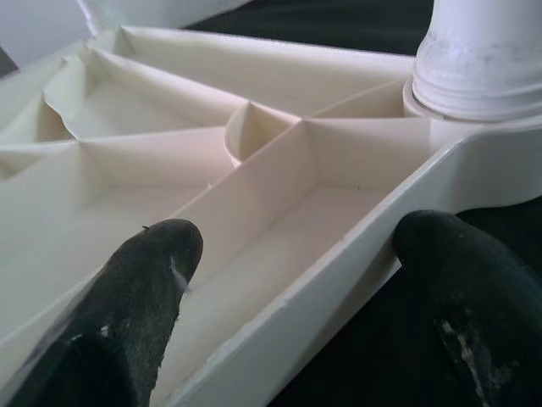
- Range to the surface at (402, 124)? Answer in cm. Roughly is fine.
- Roughly 11 cm from the viewpoint.
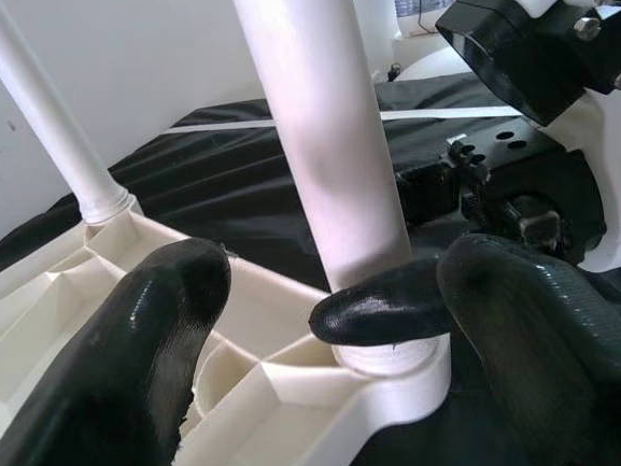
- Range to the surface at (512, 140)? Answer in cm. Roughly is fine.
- Roughly 17 cm from the viewpoint.
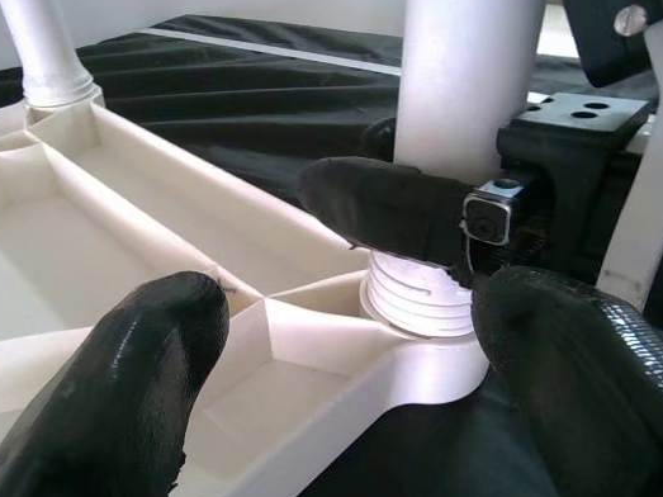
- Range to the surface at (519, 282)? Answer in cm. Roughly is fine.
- Roughly 9 cm from the viewpoint.
